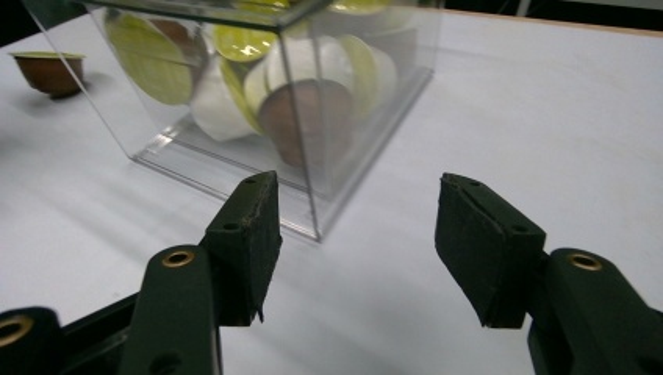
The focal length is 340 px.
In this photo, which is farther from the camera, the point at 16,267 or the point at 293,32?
the point at 16,267

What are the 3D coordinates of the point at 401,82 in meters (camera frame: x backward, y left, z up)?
(-0.225, -0.046, 0.070)

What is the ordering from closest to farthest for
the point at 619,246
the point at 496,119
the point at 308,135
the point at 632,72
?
the point at 308,135, the point at 619,246, the point at 496,119, the point at 632,72

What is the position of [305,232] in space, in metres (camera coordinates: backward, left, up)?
(-0.182, 0.013, -0.024)

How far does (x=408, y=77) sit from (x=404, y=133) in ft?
0.131

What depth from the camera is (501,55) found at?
0.960 feet

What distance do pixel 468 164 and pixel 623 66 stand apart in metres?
0.177

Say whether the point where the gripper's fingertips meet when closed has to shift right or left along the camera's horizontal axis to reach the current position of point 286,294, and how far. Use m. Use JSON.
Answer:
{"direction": "left", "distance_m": 0.030}

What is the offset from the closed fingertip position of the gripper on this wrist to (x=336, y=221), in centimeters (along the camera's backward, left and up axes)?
(-7.4, 0.6, -1.2)

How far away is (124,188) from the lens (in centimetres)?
21.9

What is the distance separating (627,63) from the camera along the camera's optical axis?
267mm

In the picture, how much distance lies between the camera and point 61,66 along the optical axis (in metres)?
0.291

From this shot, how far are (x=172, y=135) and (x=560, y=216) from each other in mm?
247

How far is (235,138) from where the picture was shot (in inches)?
8.42

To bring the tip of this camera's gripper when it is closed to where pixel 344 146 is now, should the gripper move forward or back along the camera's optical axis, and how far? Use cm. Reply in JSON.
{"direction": "forward", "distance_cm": 6.0}

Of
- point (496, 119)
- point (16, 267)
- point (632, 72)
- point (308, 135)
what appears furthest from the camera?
point (632, 72)

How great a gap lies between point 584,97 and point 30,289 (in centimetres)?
36.1

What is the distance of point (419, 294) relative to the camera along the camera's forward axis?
0.154 metres

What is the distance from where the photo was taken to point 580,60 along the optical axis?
277mm

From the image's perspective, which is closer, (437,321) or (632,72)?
(437,321)

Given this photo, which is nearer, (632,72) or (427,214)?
(427,214)

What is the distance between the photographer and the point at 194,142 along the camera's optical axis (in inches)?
9.30

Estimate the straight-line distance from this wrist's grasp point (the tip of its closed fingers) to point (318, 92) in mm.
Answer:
47

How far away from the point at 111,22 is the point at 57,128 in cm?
15.5

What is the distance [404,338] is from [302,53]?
11.8cm

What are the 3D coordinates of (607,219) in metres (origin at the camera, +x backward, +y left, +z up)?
(-0.171, -0.140, -0.016)

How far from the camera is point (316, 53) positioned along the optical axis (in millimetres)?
119
